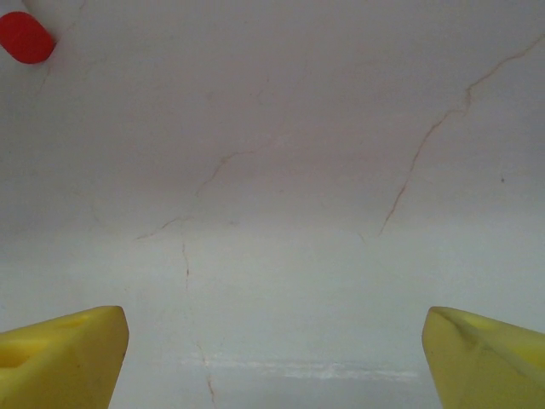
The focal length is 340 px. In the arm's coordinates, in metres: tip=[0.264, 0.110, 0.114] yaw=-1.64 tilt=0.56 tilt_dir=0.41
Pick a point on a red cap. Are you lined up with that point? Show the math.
Red cap: at (25, 38)
Going straight down, the gripper lands at: (324, 267)
Error right in the picture: about -0.203 m
Error up in the picture: about 0.151 m
Picture right, in the arm's axes = (cos(yaw), sin(yaw)) = (cos(-1.64), sin(-1.64)) = (-0.069, -0.998)
Picture up, in the arm's axes = (-sin(yaw), cos(yaw)) = (0.998, -0.069)
Move = error right * picture right + error up * picture up = -0.203 * (-0.069, -0.998) + 0.151 * (0.998, -0.069) = (0.165, 0.192) m
Goal = tip + move = (0.264, 0.110) + (0.165, 0.192) = (0.429, 0.302) m
Distance to move = sqrt(0.165^2 + 0.192^2) = 0.253 m
Lined up (within 0.02 m)? 0.253 >= 0.02, so no
